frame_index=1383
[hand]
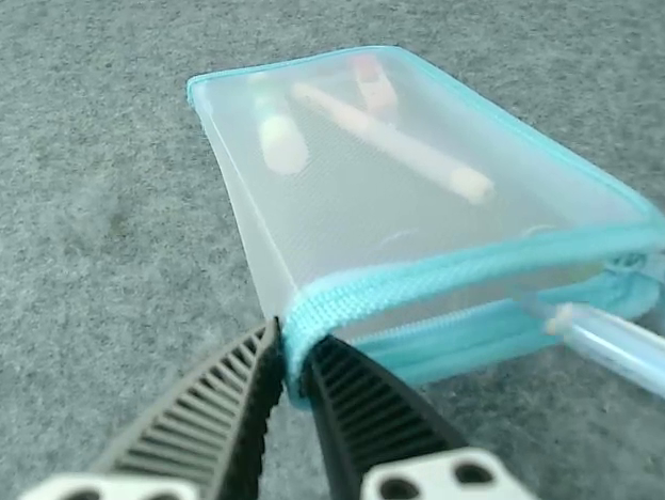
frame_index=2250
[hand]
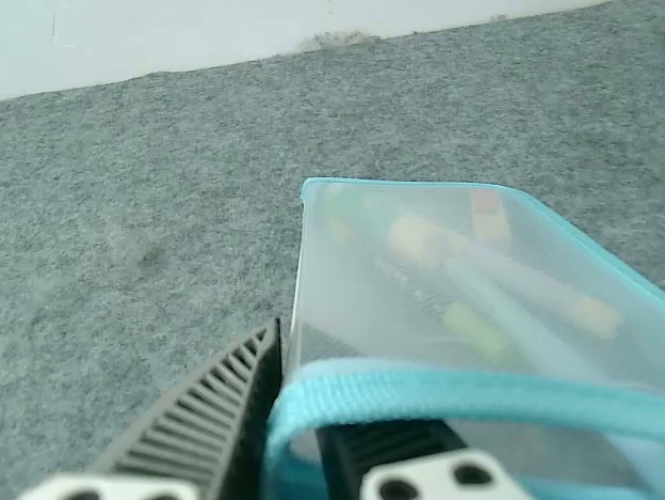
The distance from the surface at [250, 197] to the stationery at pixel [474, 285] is 15 cm.
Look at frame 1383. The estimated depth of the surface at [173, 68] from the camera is 30 cm.
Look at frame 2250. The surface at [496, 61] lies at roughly 38 cm from the camera.
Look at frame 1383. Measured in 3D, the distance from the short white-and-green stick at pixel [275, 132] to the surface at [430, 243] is 10 cm.
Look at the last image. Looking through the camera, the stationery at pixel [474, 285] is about 23 cm away.
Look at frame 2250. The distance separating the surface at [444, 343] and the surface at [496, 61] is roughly 27 cm.
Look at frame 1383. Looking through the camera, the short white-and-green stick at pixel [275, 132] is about 23 cm away.
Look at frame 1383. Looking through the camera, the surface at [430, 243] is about 19 cm away.
